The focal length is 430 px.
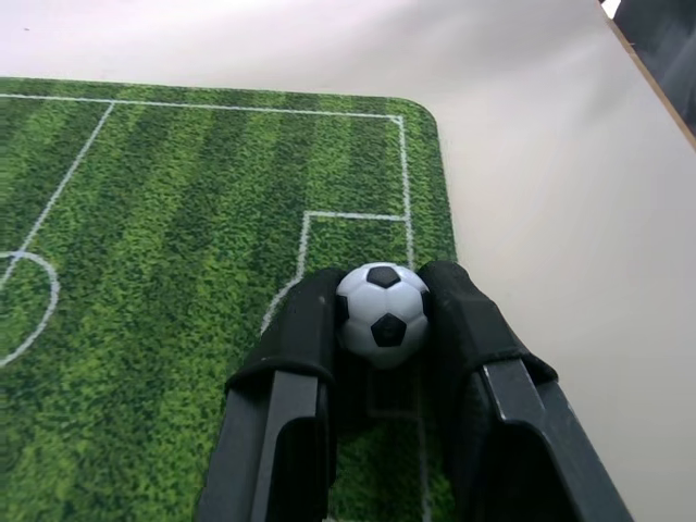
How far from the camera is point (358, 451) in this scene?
0.090m

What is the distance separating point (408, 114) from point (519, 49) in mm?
83

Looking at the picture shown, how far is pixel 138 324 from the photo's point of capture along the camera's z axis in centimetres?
11.3

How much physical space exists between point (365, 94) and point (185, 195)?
8.7cm

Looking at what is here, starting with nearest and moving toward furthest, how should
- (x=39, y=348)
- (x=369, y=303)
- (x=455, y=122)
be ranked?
1. (x=369, y=303)
2. (x=39, y=348)
3. (x=455, y=122)

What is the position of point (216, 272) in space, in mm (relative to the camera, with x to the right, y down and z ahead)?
(-38, 3, 123)

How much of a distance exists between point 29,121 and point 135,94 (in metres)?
0.041

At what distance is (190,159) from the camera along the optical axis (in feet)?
0.503

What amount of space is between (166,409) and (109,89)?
0.142 meters

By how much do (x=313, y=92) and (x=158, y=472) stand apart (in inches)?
5.88

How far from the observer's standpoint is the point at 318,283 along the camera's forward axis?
84 millimetres

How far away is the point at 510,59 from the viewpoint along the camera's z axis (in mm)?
200

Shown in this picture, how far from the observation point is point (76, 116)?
168 millimetres

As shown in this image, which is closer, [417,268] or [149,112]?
[417,268]

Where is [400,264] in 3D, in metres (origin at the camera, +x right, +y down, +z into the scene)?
(0.015, 0.001, 0.125)

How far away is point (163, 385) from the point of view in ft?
0.338

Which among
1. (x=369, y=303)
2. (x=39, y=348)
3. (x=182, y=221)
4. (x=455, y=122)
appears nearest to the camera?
(x=369, y=303)

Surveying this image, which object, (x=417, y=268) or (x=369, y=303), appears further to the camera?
(x=417, y=268)

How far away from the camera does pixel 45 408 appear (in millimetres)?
100

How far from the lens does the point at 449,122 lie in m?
0.168

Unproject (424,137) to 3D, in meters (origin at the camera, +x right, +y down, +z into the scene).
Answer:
(0.029, -0.047, 0.161)

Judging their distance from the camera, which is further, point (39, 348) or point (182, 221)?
point (182, 221)
